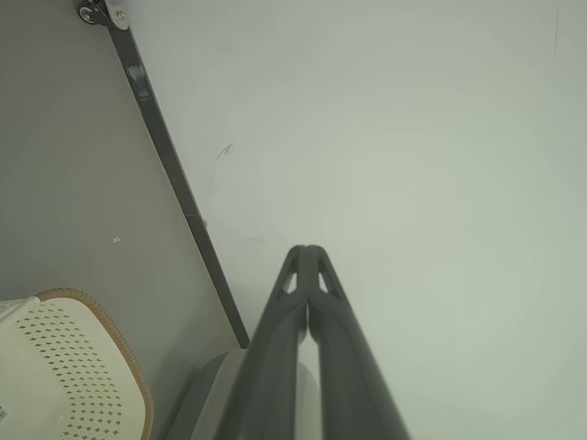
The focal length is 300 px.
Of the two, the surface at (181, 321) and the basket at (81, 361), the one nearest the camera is the basket at (81, 361).
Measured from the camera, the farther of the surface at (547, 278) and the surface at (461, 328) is the surface at (461, 328).
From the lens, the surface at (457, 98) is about 22 inches away.
